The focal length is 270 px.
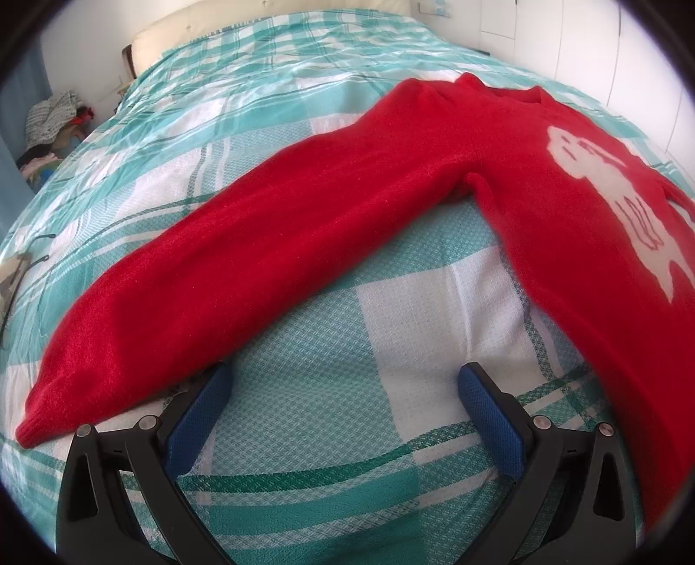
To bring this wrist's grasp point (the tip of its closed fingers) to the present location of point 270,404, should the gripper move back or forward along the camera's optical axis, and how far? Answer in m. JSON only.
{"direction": "back", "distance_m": 0.037}

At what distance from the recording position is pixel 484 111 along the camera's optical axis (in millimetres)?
182

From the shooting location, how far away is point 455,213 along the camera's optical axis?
125 mm

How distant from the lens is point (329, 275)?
11.2cm

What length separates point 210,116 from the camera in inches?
9.49

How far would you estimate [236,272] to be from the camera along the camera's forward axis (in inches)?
4.27

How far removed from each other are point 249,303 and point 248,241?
0.032 m

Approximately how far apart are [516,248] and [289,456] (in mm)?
133

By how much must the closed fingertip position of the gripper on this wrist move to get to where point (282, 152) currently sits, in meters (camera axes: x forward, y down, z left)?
(0.029, -0.124, 0.041)

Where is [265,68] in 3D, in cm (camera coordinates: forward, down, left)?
(46.0, -52.4, 18.9)

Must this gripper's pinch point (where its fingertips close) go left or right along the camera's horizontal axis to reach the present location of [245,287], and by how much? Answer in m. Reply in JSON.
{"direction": "left", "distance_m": 0.040}

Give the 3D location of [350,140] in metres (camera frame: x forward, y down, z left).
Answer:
(0.167, -0.103, -0.004)

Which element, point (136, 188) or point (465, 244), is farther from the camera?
point (136, 188)

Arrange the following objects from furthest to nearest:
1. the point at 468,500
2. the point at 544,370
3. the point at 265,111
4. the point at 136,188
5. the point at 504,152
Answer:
the point at 265,111
the point at 136,188
the point at 504,152
the point at 544,370
the point at 468,500

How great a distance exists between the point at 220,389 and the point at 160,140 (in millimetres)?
319

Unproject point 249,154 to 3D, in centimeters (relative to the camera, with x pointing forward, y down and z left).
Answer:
(17.2, -9.8, 7.1)

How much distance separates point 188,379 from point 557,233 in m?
0.186

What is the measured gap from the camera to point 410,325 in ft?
0.342

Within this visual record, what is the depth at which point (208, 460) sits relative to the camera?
79mm

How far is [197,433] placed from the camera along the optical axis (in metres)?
0.069

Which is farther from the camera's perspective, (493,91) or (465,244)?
(493,91)

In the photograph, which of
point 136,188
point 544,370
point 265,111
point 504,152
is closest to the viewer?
point 544,370

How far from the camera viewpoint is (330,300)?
0.111 metres

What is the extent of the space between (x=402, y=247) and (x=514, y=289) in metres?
0.058

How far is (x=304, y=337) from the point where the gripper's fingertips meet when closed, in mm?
35

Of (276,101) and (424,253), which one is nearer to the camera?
(424,253)

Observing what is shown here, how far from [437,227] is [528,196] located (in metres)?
0.063
